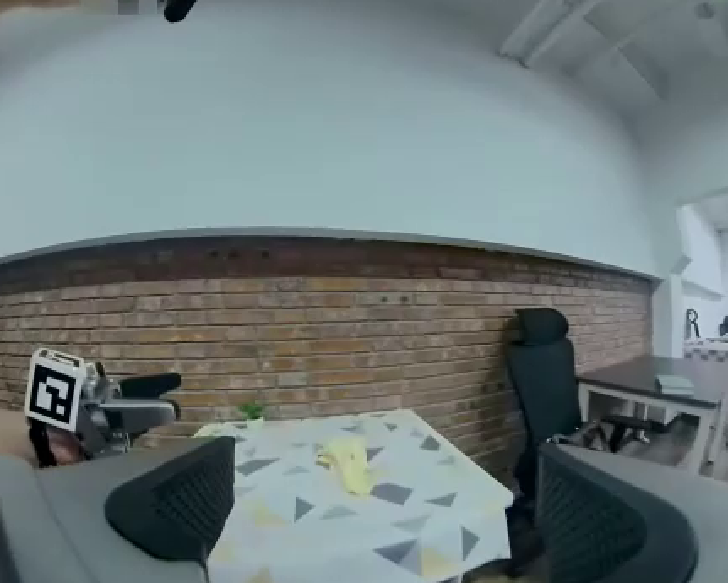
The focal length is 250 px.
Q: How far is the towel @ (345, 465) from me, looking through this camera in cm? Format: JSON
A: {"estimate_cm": 55.6}
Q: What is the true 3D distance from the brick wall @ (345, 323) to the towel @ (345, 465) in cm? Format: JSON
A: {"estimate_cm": 50.3}
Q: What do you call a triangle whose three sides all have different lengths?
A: It is called a scalene triangle.
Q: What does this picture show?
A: It shows a room with a brick and white wall, a cloth-covered table with a crumpled yellow item on it, a black office chair, and a dark-topped desk to the right.
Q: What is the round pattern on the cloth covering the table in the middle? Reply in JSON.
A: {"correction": "The pattern is not round; the cloth is printed with triangles."}
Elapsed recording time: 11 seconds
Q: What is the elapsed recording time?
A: 11 seconds
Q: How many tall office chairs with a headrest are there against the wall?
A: There is one tall office chair with a headrest.
